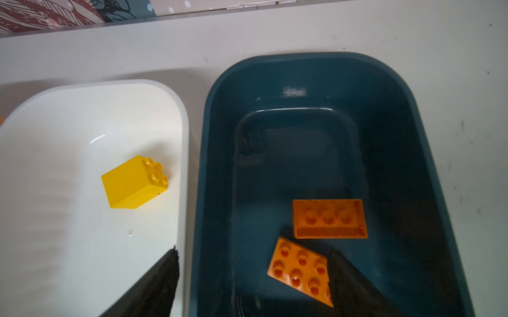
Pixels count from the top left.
(1) Where does the white tray @ x=54, y=109 sit relative to the end effector, in its frame, along all three axes?
Solution: 19.3 cm to the left; 4.9 cm up; 10.9 cm forward.
(2) Operator check: the yellow brick @ x=132, y=182 left or right of TCP?
Solution: Left.
(3) Distance from the jaw tips to the yellow brick @ x=132, y=182 along the approach axis?
Solution: 7.2 cm.
